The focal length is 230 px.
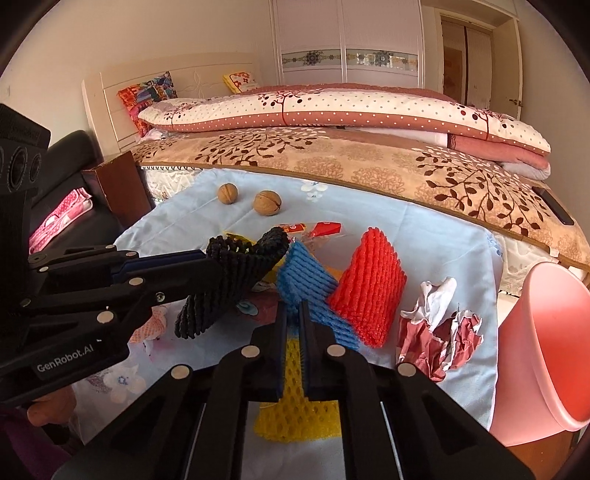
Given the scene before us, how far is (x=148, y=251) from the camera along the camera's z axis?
0.276 metres

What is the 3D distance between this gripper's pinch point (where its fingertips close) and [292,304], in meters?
0.006

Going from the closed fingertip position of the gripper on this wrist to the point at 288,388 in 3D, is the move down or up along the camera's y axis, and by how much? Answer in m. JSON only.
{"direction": "down", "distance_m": 0.053}

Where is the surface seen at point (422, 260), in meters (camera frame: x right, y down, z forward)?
(0.146, 0.011, 0.226)

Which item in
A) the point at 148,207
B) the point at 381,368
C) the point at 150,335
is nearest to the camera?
the point at 381,368

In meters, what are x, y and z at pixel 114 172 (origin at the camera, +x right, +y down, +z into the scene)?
(-0.700, -0.306, 0.646)

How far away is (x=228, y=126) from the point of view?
2.443 feet

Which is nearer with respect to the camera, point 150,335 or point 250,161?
point 150,335

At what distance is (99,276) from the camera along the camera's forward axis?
0.095m

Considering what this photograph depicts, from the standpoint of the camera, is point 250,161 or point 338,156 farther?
point 250,161

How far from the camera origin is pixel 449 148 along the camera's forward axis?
47.4cm

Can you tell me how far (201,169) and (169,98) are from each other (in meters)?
1.041

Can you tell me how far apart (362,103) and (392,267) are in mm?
540

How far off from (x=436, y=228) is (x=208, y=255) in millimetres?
273

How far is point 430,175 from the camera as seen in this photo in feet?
1.212

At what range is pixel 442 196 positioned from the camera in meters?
0.344

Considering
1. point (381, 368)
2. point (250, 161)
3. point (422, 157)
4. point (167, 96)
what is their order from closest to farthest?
point (381, 368) → point (422, 157) → point (250, 161) → point (167, 96)

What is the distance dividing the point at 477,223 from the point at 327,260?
0.321 meters

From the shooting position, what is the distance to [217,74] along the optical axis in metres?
1.428

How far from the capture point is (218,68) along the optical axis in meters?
1.412

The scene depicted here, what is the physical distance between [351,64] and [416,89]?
119.3 cm

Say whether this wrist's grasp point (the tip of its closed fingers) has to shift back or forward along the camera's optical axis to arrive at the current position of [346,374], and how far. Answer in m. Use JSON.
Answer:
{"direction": "back", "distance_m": 0.063}

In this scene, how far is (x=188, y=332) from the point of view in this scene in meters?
0.148

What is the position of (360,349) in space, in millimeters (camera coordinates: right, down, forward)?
(50, 73, 153)

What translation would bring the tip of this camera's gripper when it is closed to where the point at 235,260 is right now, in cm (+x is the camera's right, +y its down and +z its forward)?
(-3.5, -3.1, 0.1)

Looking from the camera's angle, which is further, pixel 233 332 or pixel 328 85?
pixel 328 85

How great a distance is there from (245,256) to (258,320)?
7.7 cm
